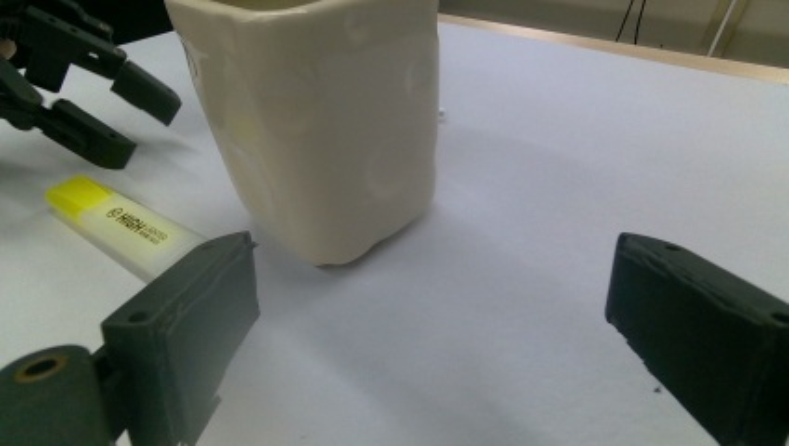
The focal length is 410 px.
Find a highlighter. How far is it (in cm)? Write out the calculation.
Location: (120, 223)
Endpoints: (106, 252), (133, 201)
Apparent size = √((133 - 106)² + (252 - 201)²) = 58 px
Actual size ≈ 2.8 cm
Depth = focal length · actual size / apparent size = 410 · 2.8 / 58 = 19.8 cm
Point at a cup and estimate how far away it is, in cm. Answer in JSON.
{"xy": [317, 119], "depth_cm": 12.9}
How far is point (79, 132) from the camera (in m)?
0.207
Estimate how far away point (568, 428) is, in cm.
12.7
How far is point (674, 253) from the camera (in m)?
0.079
